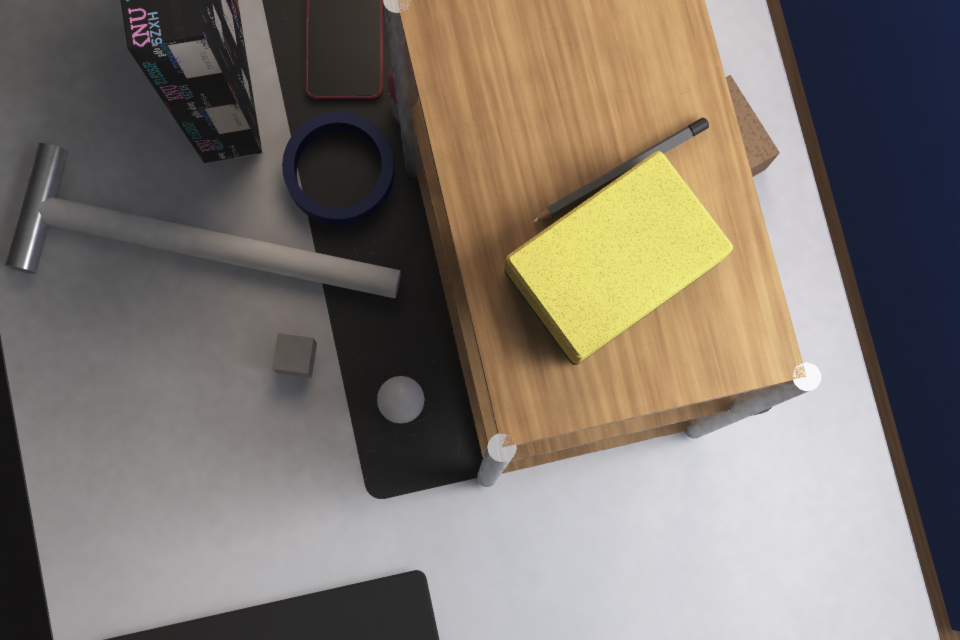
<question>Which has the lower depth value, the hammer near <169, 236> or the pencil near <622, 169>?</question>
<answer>pencil</answer>
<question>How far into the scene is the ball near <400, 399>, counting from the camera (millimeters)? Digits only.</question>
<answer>1131</answer>
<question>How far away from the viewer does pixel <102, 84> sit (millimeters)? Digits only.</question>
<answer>1212</answer>
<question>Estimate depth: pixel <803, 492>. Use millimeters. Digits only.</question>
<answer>1165</answer>
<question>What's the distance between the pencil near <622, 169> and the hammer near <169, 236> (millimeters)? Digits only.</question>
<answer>500</answer>
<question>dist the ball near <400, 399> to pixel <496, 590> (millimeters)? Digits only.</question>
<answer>181</answer>
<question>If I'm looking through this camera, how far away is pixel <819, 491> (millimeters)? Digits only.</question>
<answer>1166</answer>
